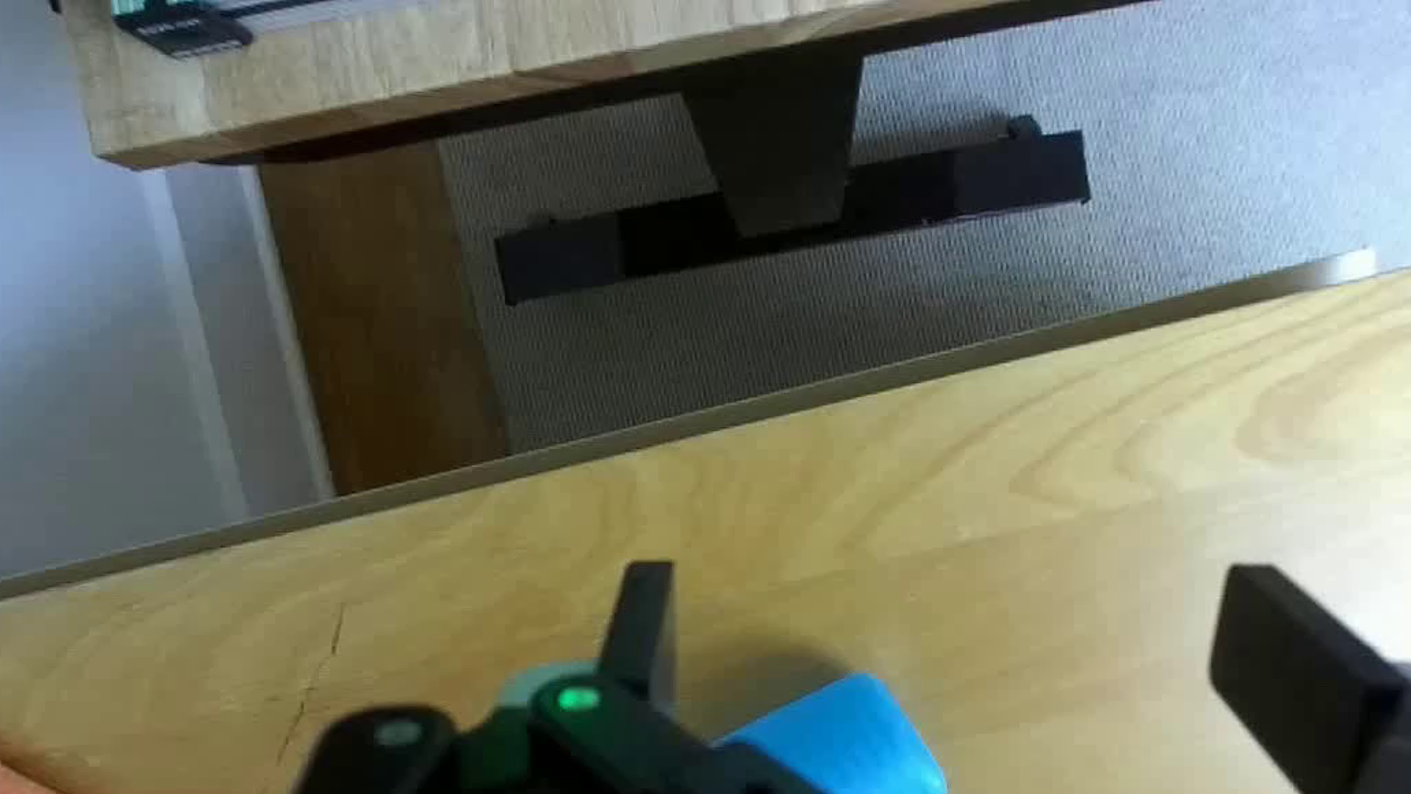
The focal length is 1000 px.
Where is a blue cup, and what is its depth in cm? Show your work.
Pixel: (849, 754)
Opposite edges: (786, 704), (947, 791)
Apparent span = √((947 − 786)² + (791 − 704)²) = 183 px
True span ≈ 6.5 cm
Depth = focal length × true span ÷ apparent span = 1000 × 6.5 ÷ 183 = 35.5 cm
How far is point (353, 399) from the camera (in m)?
1.226
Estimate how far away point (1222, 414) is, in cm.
39.2
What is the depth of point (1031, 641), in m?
0.403
